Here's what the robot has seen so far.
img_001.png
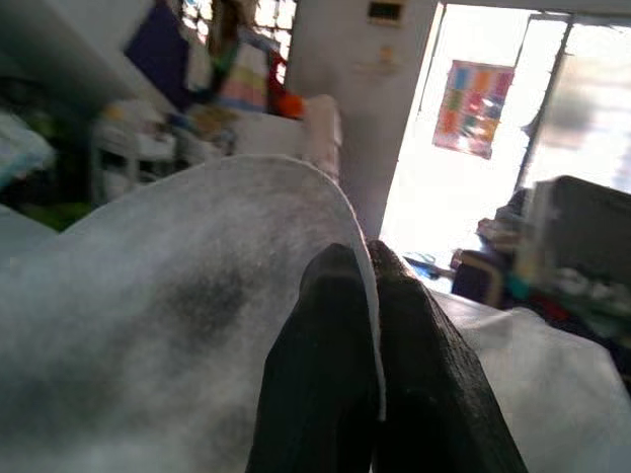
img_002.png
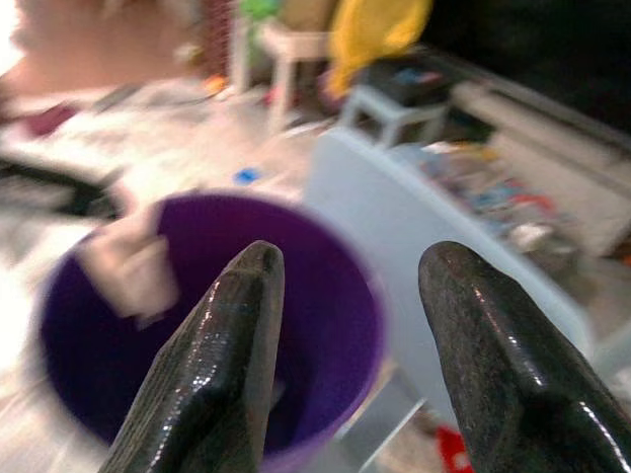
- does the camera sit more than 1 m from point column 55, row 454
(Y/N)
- N
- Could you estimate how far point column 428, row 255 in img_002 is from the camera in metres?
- Approx. 0.100 m
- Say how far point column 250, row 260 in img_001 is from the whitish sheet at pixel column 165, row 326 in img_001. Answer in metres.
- Approx. 0.038 m
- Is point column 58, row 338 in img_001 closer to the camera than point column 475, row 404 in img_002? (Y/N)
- N
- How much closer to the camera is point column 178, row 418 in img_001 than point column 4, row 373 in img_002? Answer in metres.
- 0.717 m
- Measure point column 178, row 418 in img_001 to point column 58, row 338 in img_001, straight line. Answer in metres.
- Approx. 0.051 m
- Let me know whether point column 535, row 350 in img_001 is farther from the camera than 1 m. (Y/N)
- N
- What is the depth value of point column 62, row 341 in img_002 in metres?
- Approx. 0.332 m
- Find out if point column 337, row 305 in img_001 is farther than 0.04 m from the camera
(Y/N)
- Y
